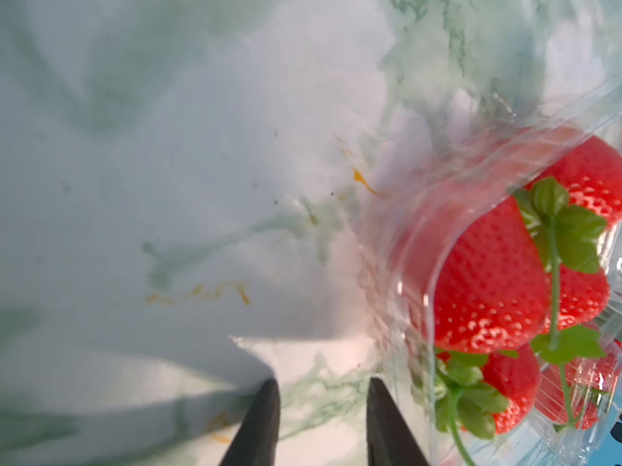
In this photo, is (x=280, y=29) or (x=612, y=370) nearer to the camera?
(x=280, y=29)

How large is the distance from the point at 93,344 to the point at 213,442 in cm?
4.8

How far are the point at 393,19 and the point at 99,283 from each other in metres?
0.082

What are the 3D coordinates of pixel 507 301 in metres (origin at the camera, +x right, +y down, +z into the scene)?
(0.053, 0.017, 0.092)

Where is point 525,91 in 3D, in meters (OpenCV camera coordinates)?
(0.076, -0.047, 0.116)

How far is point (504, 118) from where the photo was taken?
11.5 cm

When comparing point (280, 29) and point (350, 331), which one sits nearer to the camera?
point (280, 29)

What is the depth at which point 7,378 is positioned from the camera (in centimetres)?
6.1

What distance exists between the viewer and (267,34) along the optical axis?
62mm

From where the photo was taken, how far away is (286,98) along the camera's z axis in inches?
2.71

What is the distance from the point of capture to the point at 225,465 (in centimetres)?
6.9

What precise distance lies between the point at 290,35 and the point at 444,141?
0.197ft

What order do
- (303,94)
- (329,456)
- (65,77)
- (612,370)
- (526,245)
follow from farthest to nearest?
(612,370) → (329,456) → (526,245) → (303,94) → (65,77)

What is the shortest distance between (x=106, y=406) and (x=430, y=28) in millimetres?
111

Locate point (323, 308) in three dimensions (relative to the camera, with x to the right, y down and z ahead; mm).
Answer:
(4, 21, 101)

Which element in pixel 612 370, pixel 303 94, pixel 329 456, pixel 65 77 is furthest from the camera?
pixel 612 370

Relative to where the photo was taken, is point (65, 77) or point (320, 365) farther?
point (320, 365)

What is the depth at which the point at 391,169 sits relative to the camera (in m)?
0.094

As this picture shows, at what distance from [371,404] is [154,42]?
8.8 centimetres

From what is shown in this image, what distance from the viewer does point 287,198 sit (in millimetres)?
79

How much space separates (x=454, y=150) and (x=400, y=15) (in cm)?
4.5

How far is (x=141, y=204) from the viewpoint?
0.061 m

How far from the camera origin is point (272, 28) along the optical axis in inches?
2.44
